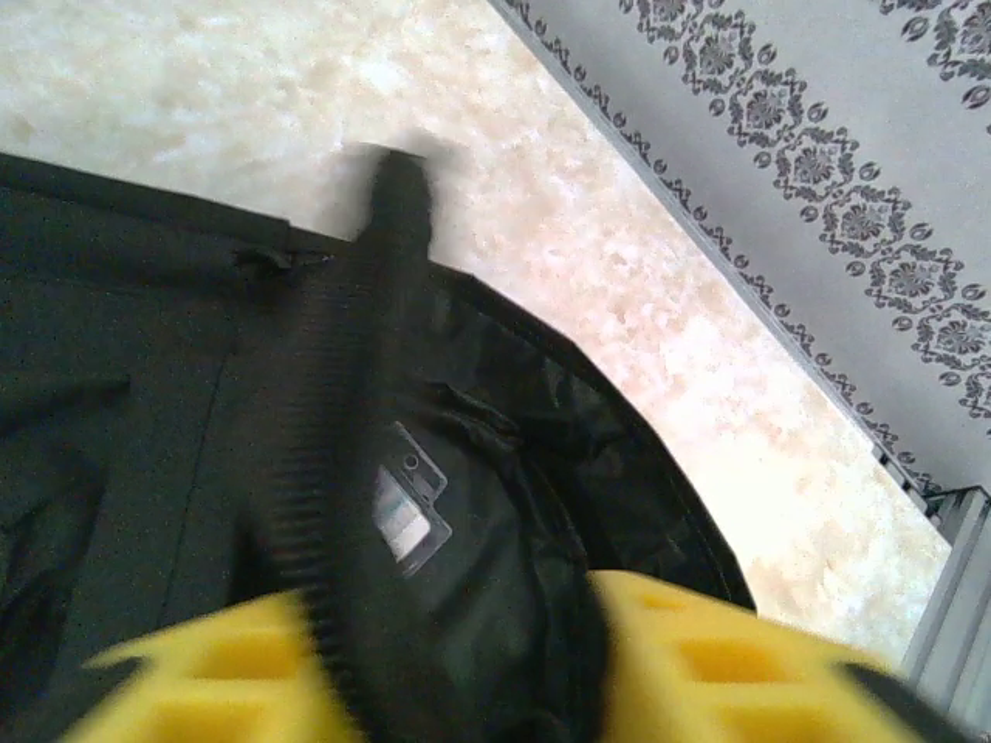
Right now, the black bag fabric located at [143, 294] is 0.251 m from the gripper tips.
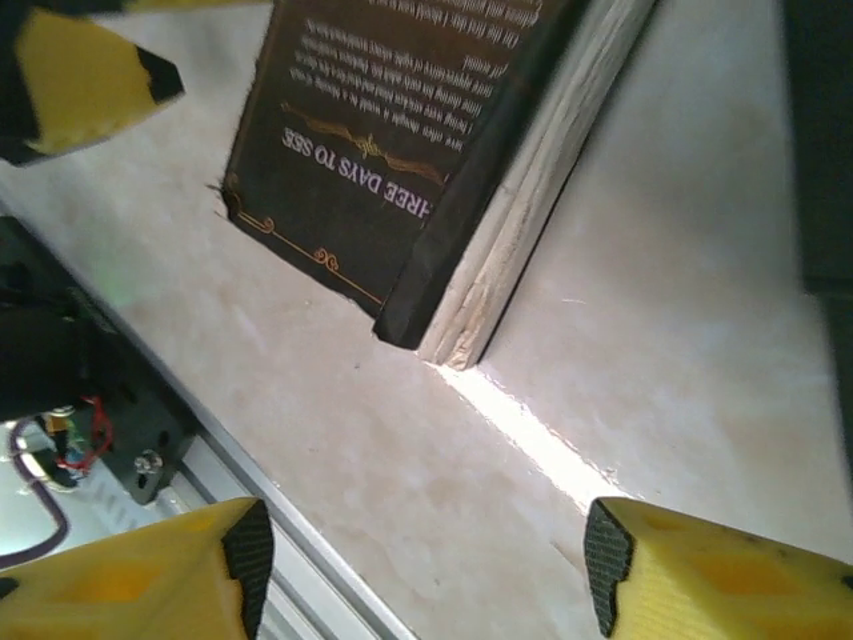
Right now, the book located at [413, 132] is 0.138 m from the gripper tips.
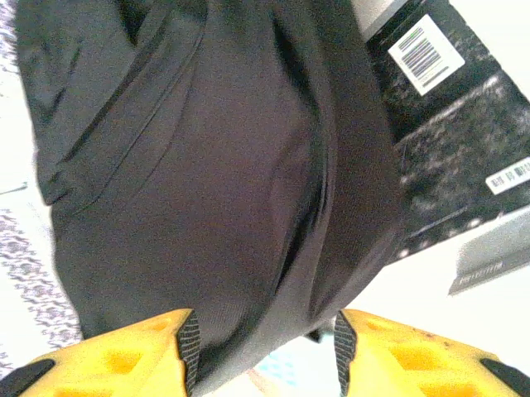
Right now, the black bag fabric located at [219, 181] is 0.162 m from the gripper tips.
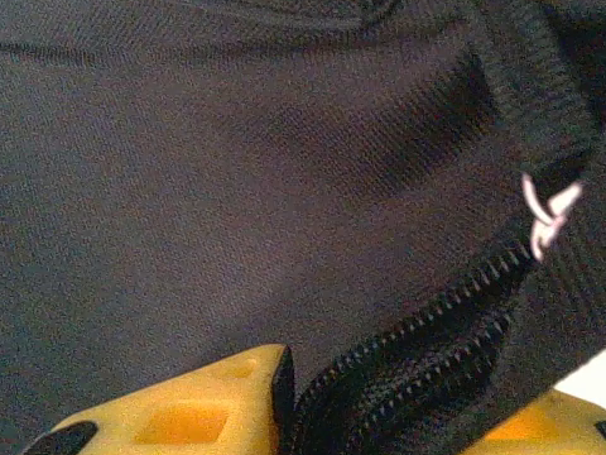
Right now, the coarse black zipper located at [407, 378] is 0.021 m from the gripper tips.
